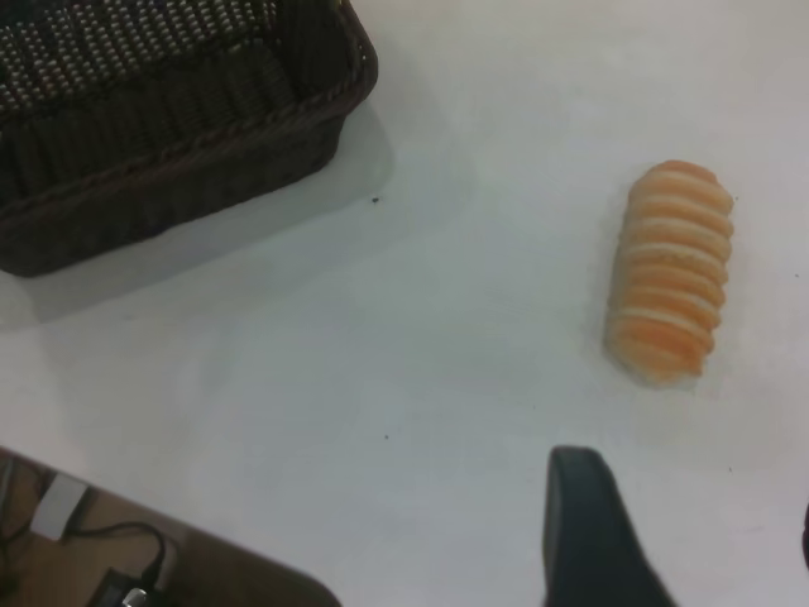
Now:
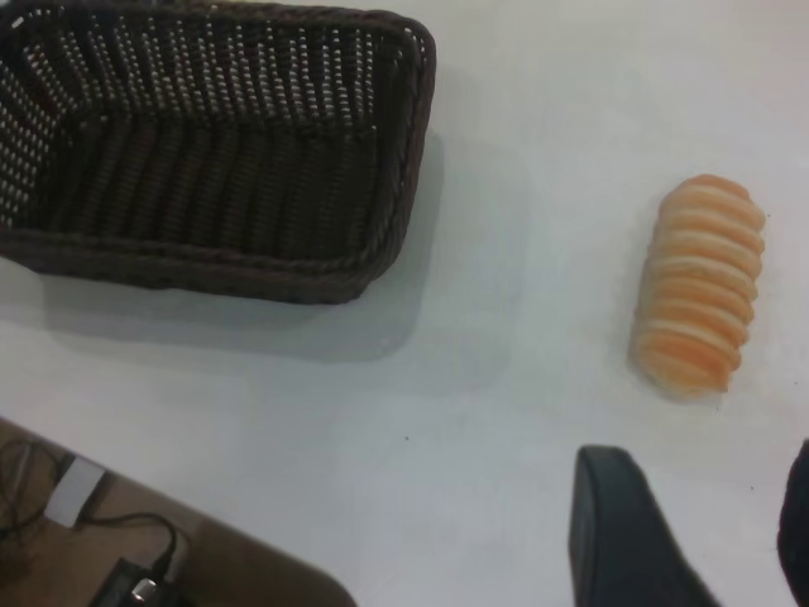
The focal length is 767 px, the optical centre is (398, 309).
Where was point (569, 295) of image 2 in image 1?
[542, 286]
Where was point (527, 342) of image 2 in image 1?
[502, 334]
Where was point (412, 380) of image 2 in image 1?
[389, 377]
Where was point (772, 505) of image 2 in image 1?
[751, 486]
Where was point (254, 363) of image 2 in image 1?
[229, 368]
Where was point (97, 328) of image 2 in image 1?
[68, 339]
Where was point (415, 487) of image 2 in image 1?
[395, 485]
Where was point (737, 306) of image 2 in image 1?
[708, 290]
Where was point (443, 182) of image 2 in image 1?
[412, 178]
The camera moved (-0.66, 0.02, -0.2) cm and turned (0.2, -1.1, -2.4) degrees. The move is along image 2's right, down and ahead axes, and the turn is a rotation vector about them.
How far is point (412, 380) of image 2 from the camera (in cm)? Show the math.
Match in image 1: (389, 377)
Lens distortion: small
Corrected for the turn = (389, 377) rotated by (-0.2, 1.1, 2.4) degrees = (401, 380)
Shift in x = 401 - 412 = -11 px
Pixels from centre = 401 - 398 = 3 px
Depth = (focal length · move right - pixels from centre · move ahead) / shift = (767 · (-0.66) - 3 · (-0.2)) / (-11) = (-506.22 - (-0.6)) / (-11) = -505.62 / (-11) = 46.0 cm
